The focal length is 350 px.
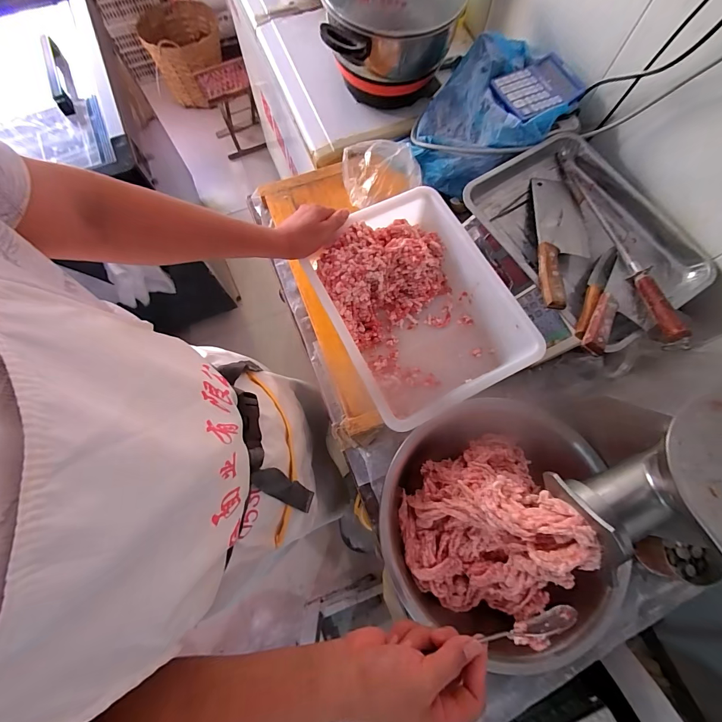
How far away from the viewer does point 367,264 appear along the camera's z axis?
0.590 m

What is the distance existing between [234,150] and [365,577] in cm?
214.6

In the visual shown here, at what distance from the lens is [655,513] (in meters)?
0.369

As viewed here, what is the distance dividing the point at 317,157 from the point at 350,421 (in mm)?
637

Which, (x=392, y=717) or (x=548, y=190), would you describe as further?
(x=548, y=190)

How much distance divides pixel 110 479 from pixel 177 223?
1.110ft

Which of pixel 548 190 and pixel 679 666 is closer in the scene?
pixel 548 190

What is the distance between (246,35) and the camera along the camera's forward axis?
49.93 inches

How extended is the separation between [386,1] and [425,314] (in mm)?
604

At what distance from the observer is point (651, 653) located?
4.106 ft

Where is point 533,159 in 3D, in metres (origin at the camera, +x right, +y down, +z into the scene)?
(0.343, -0.401, 0.696)

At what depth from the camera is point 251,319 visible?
166.0 cm

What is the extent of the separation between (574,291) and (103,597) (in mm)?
746

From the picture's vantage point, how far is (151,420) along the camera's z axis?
24.6 cm

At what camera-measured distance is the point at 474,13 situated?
91.6 cm

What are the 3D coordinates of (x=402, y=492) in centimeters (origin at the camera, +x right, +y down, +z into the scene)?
(7.1, 22.5, 60.2)

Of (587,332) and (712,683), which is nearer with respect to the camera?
(587,332)

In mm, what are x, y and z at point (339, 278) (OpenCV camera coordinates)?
(-36, -135, 575)

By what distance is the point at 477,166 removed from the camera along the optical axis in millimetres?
714

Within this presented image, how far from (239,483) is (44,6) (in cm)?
152.5

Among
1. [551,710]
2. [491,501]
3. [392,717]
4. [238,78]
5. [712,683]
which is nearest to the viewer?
[392,717]

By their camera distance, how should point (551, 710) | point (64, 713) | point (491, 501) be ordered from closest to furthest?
1. point (64, 713)
2. point (491, 501)
3. point (551, 710)

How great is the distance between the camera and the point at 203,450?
284 millimetres
